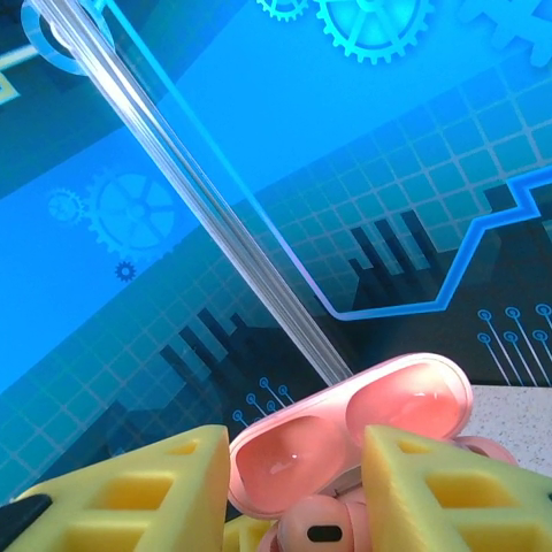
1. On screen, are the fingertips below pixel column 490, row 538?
no
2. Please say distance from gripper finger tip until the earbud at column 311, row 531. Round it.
about 2 centimeters
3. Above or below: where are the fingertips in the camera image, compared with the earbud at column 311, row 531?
above
